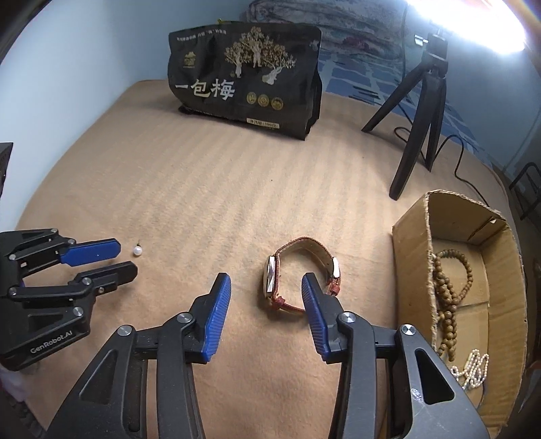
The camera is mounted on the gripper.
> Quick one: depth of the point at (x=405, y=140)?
I'd say 26.6 centimeters.
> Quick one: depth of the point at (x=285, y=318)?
I'd say 14.4 centimeters.
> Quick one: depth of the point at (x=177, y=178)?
I'd say 21.7 centimeters.
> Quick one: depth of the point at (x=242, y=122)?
I'd say 27.4 centimeters.
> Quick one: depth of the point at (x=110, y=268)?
I'd say 11.9 centimeters.
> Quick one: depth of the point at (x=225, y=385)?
I'd say 11.5 centimeters.
